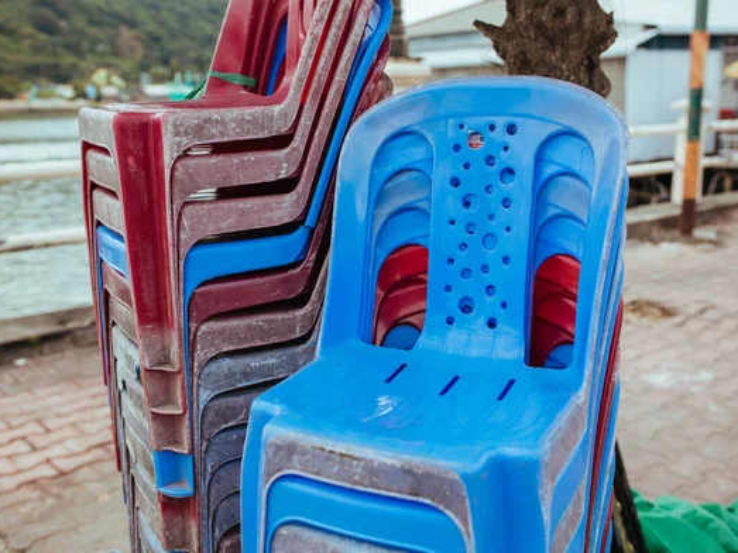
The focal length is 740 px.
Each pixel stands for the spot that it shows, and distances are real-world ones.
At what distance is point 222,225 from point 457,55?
13.9m

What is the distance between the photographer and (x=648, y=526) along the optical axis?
206 centimetres

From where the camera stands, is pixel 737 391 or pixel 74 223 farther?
pixel 74 223

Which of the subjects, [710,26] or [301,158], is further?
[710,26]

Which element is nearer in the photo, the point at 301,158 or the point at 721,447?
the point at 301,158

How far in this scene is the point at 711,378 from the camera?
3512mm

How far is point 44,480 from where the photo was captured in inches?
106

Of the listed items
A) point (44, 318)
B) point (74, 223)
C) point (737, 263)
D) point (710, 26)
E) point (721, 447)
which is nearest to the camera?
point (721, 447)

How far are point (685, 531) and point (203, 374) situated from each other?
146 cm

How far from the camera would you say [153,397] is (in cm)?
133

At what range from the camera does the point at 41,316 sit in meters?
3.99

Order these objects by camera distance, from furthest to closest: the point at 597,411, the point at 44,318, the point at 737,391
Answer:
the point at 44,318, the point at 737,391, the point at 597,411

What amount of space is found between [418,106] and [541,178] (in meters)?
0.26

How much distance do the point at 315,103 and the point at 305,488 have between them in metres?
0.74

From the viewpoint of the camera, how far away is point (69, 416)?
10.5ft

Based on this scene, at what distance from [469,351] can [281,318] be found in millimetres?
368

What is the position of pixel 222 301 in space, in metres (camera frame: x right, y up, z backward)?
(-0.27, -0.05, -1.35)

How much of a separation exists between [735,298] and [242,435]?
4.24 metres

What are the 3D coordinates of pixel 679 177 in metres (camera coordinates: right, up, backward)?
(3.06, 0.98, -7.30)

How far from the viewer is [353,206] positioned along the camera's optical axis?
4.58 ft

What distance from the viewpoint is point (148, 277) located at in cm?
128

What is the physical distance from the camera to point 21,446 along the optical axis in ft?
9.63

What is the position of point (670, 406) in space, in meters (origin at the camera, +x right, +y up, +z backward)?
(1.32, -0.57, -3.24)
